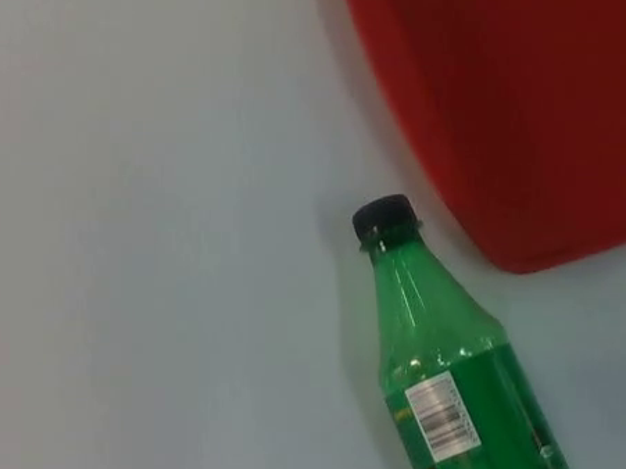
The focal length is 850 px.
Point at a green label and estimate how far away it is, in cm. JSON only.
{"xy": [475, 435], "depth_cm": 36.1}
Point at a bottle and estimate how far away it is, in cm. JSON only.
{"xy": [490, 466], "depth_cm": 35.9}
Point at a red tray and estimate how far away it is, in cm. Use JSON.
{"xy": [579, 120], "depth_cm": 47.6}
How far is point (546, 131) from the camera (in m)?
0.469
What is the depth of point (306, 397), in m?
0.406
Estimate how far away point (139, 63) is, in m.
0.431
